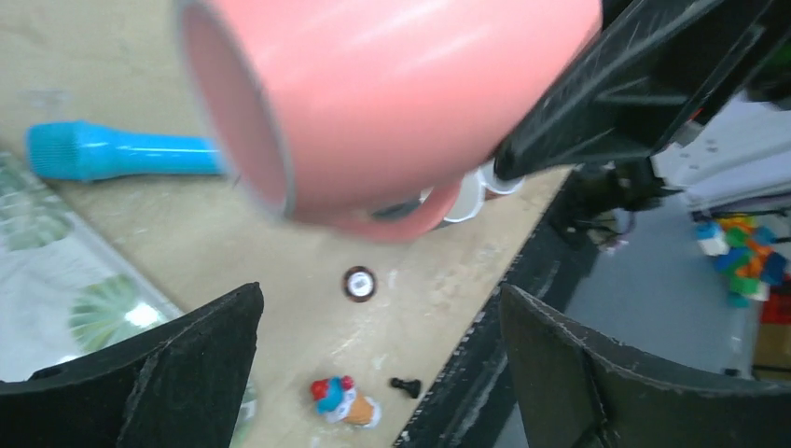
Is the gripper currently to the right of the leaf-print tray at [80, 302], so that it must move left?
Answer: Yes.
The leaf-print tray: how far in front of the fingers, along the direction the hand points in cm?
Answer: Depth-wise, along the approach, the leaf-print tray lies in front of the fingers by 8.4 cm.
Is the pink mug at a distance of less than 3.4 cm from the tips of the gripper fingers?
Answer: No.
